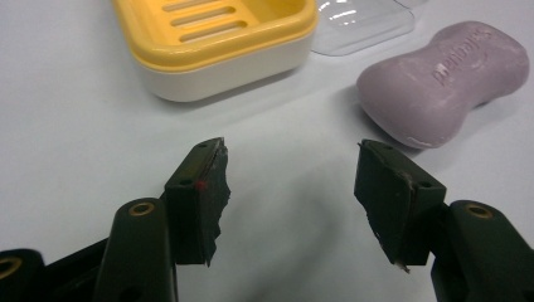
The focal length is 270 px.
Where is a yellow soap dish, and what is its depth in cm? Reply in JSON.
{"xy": [217, 38], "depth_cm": 11.9}
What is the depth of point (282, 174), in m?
0.125
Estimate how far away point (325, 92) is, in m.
0.154
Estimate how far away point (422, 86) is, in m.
0.115
